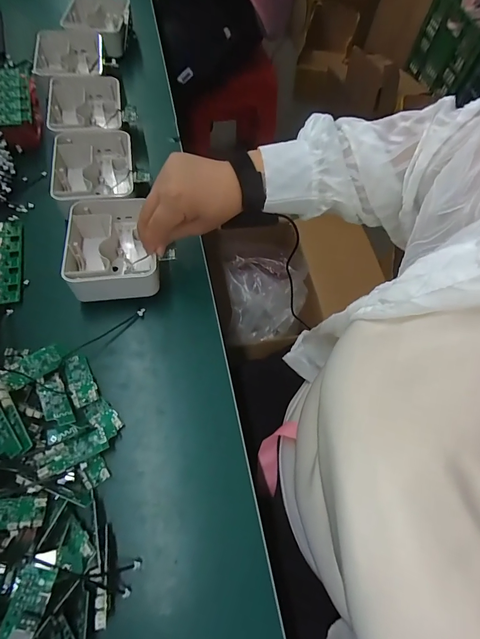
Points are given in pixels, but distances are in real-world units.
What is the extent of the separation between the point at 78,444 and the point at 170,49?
3.652ft

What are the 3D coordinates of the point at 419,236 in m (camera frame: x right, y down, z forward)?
(0.163, -0.075, 0.304)

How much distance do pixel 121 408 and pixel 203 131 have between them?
1211 millimetres

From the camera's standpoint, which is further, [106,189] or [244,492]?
[106,189]

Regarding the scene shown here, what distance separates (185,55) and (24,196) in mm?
800

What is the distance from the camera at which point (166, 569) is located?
300 millimetres

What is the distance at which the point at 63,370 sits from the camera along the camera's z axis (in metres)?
0.354

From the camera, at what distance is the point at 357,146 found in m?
0.342

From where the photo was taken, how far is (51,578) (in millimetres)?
246

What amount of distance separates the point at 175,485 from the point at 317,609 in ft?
0.789

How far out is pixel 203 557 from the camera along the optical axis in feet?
1.012

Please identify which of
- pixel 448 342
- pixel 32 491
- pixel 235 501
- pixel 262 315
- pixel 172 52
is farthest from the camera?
pixel 172 52

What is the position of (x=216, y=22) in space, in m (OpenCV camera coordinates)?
(-0.063, -0.781, 0.883)

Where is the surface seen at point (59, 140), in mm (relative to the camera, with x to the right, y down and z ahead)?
(-243, -240, 452)

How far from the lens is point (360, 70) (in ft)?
4.682

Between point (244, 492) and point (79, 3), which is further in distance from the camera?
point (79, 3)

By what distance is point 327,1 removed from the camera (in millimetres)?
1754

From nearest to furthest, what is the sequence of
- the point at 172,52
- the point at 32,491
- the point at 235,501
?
1. the point at 32,491
2. the point at 235,501
3. the point at 172,52

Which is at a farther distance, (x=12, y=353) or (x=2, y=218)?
(x=2, y=218)

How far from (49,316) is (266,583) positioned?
1.167 ft

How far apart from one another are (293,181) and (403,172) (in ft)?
0.363

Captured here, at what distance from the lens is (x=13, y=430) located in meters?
0.301

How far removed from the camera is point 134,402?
35.5 centimetres
